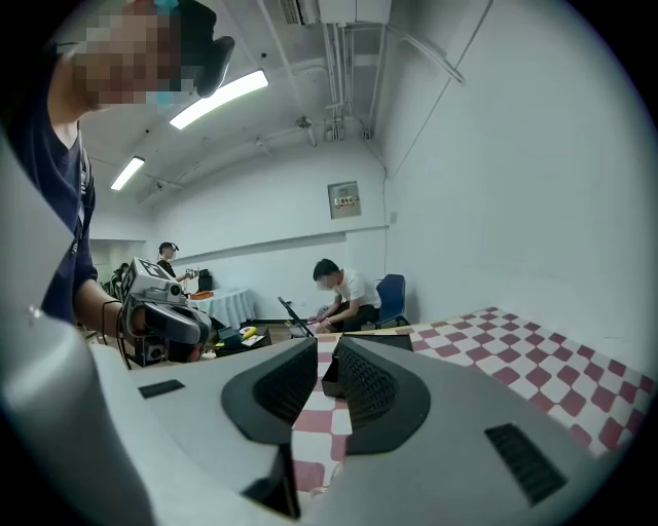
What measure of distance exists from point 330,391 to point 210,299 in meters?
2.139

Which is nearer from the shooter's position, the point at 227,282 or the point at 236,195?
the point at 236,195

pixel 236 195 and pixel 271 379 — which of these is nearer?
pixel 271 379

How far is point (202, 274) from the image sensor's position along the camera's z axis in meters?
2.664

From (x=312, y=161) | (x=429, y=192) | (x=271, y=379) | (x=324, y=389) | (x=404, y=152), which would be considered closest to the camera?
(x=271, y=379)

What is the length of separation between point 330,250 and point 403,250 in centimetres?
108.9

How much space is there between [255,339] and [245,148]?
110.21 inches

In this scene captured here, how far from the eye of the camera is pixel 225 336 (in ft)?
3.601

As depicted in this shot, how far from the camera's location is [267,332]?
4.495 feet

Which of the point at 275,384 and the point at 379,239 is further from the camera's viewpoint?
the point at 379,239

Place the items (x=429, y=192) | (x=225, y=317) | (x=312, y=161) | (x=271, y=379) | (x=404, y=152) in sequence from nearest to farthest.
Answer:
(x=271, y=379)
(x=429, y=192)
(x=404, y=152)
(x=225, y=317)
(x=312, y=161)

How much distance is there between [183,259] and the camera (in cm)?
276.2

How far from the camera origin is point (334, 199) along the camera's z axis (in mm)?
2306

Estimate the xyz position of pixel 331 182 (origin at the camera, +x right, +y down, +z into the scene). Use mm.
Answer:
(46, -1243, 2281)

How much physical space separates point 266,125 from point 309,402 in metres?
3.020

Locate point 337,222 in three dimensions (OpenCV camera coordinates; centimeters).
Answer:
(14.0, -60.2, 233.7)

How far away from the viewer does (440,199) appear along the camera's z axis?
102.5 cm

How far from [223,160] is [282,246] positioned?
77.45 inches

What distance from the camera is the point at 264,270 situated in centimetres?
258.4

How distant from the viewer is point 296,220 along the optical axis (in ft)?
7.851

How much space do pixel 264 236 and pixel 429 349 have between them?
256.7 cm

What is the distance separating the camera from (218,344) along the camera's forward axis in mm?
1070

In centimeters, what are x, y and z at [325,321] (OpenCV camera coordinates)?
(-3.1, 56.7, 143.0)
